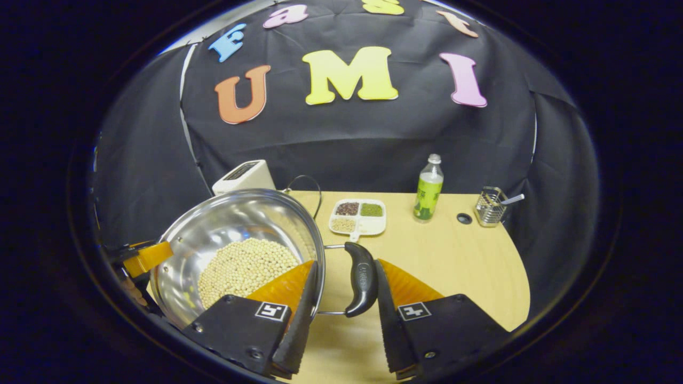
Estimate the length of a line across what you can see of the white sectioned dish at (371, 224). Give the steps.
True size ≈ 16.4 cm
Edge pixels: (328, 220), (386, 220)
Size in pixels = 386 - 328 = 58 px
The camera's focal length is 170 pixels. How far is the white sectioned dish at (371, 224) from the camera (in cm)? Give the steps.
Distance = focal length · true size / size in pixels = 170 · 16.4 / 58 = 48.1 cm
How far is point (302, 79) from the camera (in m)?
0.514
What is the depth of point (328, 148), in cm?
67.1
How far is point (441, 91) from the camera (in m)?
0.456
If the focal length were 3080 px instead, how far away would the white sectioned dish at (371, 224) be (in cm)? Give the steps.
Distance = focal length · true size / size in pixels = 3080 · 16.4 / 58 = 870.9 cm
